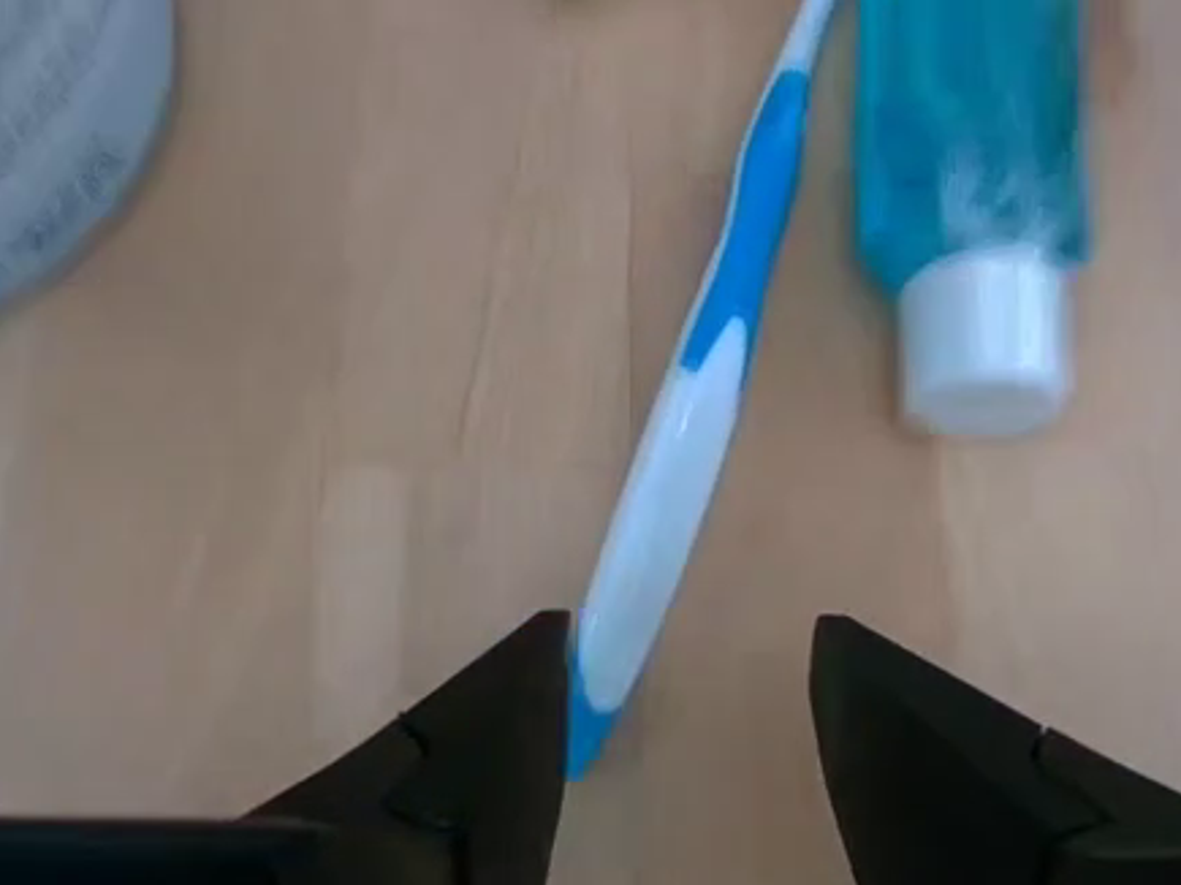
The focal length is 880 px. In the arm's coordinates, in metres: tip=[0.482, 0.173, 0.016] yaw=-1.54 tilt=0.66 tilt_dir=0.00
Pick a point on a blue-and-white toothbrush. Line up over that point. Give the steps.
Blue-and-white toothbrush: at (680, 408)
Spot straight below the gripper: (675, 668)
Error right in the picture ≈ 0.000 m
Error up in the picture ≈ 0.036 m
Picture right, in the arm's axes = (cos(yaw), sin(yaw)) = (cos(-1.54), sin(-1.54)) = (0.031, -1.000)
Picture up, in the arm's axes = (-sin(yaw), cos(yaw)) = (1.000, 0.031)
Move = error right · picture right + error up · picture up = 0.000 · (0.031, -1.000) + 0.036 · (1.000, 0.031) = (0.036, 0.001) m
Target = tip + move = (0.482, 0.173) + (0.036, 0.001) = (0.518, 0.174) m
Distance to move = √(0.036² + 0.001²) = 0.036 m
Lined up before the move (within 0.02 m)? 0.036 ≥ 0.02, so no
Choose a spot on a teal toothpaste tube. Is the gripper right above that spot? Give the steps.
Teal toothpaste tube: at (978, 164)
Spot straight below the gripper: (675, 668)
Error right in the picture ≈ 0.044 m
Error up in the picture ≈ 0.071 m
Picture right, in the arm's axes = (cos(yaw), sin(yaw)) = (cos(-1.54), sin(-1.54)) = (0.031, -1.000)
Picture up, in the arm's axes = (-sin(yaw), cos(yaw)) = (1.000, 0.031)
Move = error right · picture right + error up · picture up = 0.044 · (0.031, -1.000) + 0.071 · (1.000, 0.031) = (0.072, -0.042) m
Target = tip + move = (0.482, 0.173) + (0.072, -0.042) = (0.554, 0.131) m
Distance to move = √(0.072² + (-0.042)²) = 0.083 m
Lined up (within 0.02 m)? 0.083 ≥ 0.02, so no
